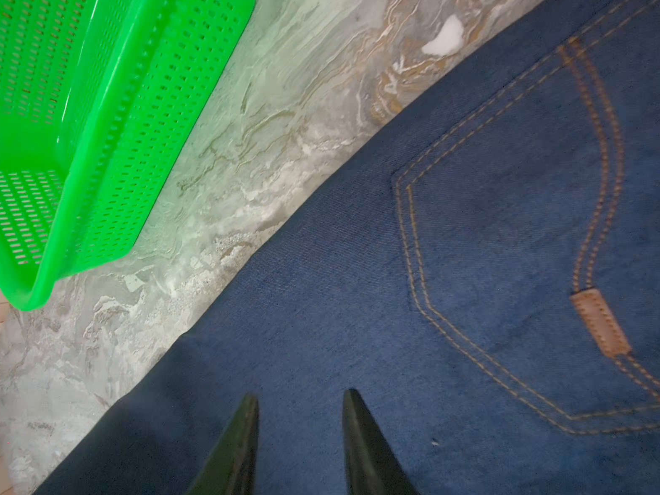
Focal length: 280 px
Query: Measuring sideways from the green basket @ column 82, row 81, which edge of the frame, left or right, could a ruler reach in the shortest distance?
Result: left
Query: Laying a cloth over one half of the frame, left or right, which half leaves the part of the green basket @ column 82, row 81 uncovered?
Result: right
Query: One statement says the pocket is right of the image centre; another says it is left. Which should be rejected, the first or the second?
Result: the second
